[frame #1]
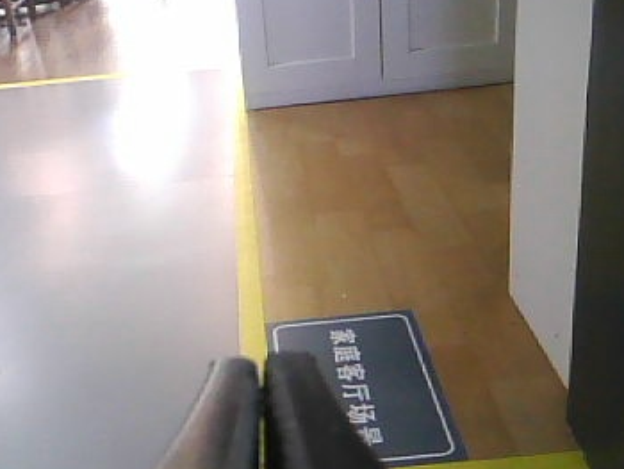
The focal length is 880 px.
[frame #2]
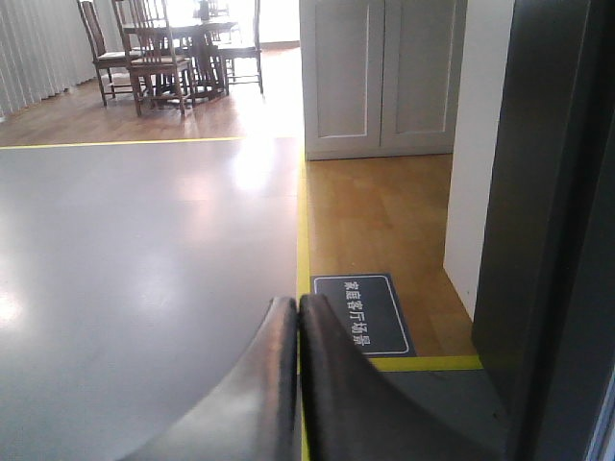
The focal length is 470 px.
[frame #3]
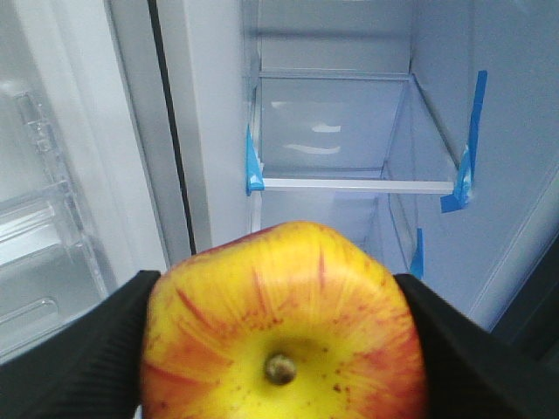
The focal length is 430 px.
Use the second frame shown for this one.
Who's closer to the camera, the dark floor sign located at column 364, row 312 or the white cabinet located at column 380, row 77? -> The dark floor sign.
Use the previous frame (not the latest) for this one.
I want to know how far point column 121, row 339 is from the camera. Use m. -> 1.56 metres.
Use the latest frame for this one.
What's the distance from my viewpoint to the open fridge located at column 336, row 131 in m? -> 0.92 metres.
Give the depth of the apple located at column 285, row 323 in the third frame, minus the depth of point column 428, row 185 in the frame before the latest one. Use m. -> -2.40 metres.
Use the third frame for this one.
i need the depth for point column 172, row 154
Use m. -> 0.31 metres.
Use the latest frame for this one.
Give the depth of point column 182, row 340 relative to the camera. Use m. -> 0.08 metres.
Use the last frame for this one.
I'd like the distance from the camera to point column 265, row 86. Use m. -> 0.83 metres.
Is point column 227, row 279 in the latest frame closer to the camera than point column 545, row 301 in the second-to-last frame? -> Yes.
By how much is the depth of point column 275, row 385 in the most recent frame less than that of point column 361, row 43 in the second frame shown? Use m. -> 2.62 metres.
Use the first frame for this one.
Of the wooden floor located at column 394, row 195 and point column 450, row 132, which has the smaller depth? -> The wooden floor located at column 394, row 195.
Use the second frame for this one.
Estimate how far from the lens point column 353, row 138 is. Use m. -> 2.97 metres.
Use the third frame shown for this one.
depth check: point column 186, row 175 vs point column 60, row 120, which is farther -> Point column 186, row 175.
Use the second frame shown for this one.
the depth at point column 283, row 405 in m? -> 0.07 metres.
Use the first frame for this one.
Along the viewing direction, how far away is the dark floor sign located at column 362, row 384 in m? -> 1.61 metres.
